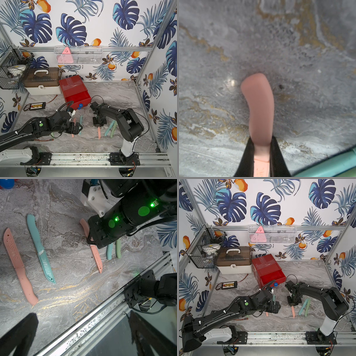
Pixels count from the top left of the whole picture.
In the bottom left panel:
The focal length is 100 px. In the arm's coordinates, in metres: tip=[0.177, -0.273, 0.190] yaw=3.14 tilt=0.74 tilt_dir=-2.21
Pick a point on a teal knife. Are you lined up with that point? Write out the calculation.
Teal knife: at (39, 246)
Spot straight below the gripper: (50, 290)
Gap right in the picture ≈ -0.031 m
Gap up in the picture ≈ 0.102 m
Picture right, in the arm's axes = (cos(yaw), sin(yaw)) = (cos(3.14), sin(3.14)) = (-1.000, 0.002)
Picture up, in the arm's axes = (-sin(yaw), cos(yaw)) = (-0.002, -1.000)
Move = gap right · picture right + gap up · picture up = -0.031 · (-1.000, 0.002) + 0.102 · (-0.002, -1.000) = (0.031, -0.102) m
Target = tip + move = (0.177, -0.273) + (0.031, -0.102) = (0.208, -0.375) m
Distance to move = √(0.031² + (-0.102)²) = 0.107 m
Lined up (within 0.02 m)? 0.107 ≥ 0.02, so no
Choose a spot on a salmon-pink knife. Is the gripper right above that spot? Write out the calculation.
Salmon-pink knife: at (17, 260)
Spot straight below the gripper: (50, 290)
Gap right in the picture ≈ -0.073 m
Gap up in the picture ≈ 0.069 m
Picture right, in the arm's axes = (cos(yaw), sin(yaw)) = (cos(3.14), sin(3.14)) = (-1.000, 0.002)
Picture up, in the arm's axes = (-sin(yaw), cos(yaw)) = (-0.002, -1.000)
Move = gap right · picture right + gap up · picture up = -0.073 · (-1.000, 0.002) + 0.069 · (-0.002, -1.000) = (0.073, -0.069) m
Target = tip + move = (0.177, -0.273) + (0.073, -0.069) = (0.250, -0.342) m
Distance to move = √(0.073² + (-0.069)²) = 0.100 m
Lined up (within 0.02 m)? 0.100 ≥ 0.02, so no
